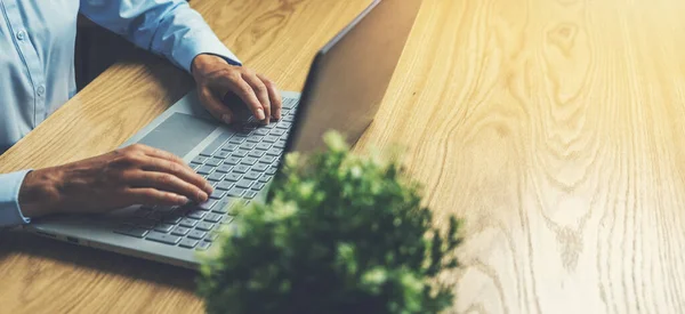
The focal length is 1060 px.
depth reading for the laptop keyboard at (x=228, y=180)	1.31 m
